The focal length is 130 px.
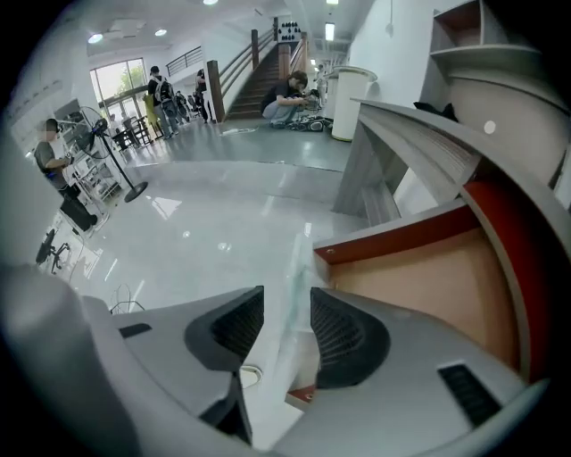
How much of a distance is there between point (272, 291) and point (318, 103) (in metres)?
5.459

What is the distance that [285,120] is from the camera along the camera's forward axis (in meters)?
1.612

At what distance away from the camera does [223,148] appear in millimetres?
1211

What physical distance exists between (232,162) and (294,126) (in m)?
1.195

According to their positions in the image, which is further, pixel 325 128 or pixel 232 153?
pixel 325 128

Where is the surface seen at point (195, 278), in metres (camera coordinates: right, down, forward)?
(-0.538, 0.327, 0.670)

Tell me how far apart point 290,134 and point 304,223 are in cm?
121.1

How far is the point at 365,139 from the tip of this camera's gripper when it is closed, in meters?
0.759

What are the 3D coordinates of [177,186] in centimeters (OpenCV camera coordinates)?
(-126.7, -43.3, 127.9)

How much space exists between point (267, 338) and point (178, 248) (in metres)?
0.819

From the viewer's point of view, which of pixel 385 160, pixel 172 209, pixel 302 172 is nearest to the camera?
pixel 385 160

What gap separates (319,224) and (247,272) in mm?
573

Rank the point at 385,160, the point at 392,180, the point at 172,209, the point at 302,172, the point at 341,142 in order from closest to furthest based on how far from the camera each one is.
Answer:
the point at 385,160
the point at 392,180
the point at 302,172
the point at 172,209
the point at 341,142

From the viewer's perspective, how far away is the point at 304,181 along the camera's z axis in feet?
3.169

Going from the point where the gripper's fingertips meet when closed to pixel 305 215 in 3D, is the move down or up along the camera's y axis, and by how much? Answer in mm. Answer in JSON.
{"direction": "up", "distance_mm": 112}

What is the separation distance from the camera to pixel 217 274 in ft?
2.286

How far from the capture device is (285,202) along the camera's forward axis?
1.078 m

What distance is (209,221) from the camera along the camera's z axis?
95.3 cm

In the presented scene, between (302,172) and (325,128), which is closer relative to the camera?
(302,172)

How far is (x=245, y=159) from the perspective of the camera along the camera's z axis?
39.27 inches

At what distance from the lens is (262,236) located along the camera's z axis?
870 millimetres

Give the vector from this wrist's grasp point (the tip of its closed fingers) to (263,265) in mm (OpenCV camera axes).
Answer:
(-128, 187, 633)

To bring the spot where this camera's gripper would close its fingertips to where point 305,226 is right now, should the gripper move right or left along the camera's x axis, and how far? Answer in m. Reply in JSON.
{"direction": "right", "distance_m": 0.134}

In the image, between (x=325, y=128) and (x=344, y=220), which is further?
(x=325, y=128)

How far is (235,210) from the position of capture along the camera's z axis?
3.369 feet

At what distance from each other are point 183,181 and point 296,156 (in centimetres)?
128.5

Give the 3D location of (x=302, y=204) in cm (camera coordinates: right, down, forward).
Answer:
(11.7, -14.8, 105.7)
